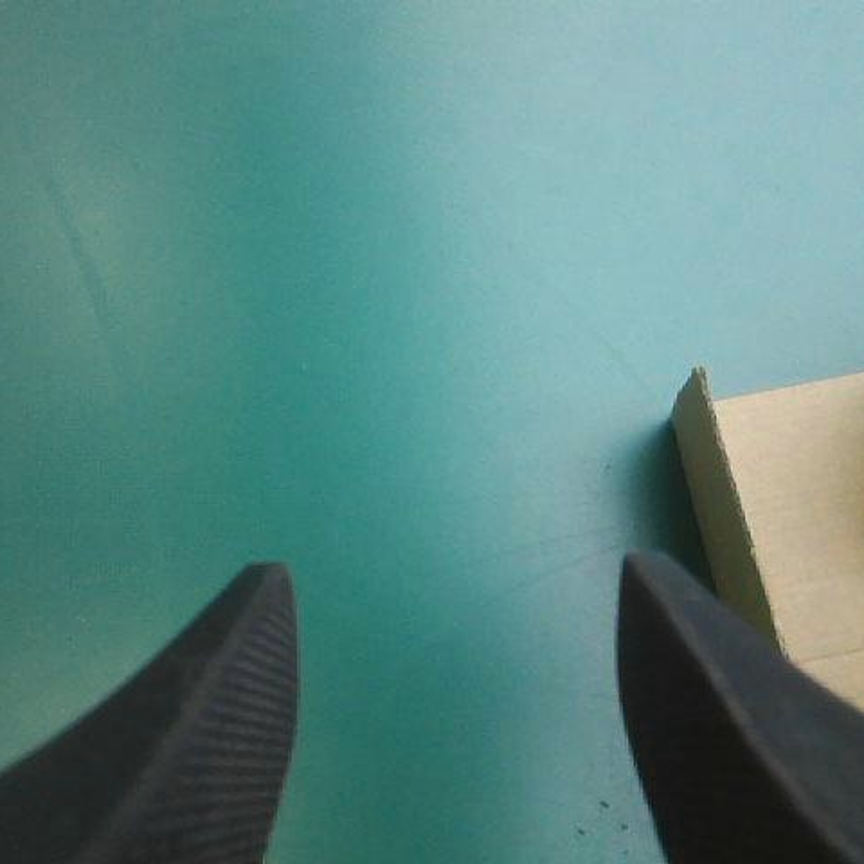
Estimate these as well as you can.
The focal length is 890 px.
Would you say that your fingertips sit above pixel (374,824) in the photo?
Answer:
Yes
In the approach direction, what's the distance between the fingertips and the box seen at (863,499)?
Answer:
~23.2 centimeters
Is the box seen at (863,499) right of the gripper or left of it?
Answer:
Right
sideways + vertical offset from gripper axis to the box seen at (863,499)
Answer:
Right by 17.5 centimeters, then down by 10.5 centimeters
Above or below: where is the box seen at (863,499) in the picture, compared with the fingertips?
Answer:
Above
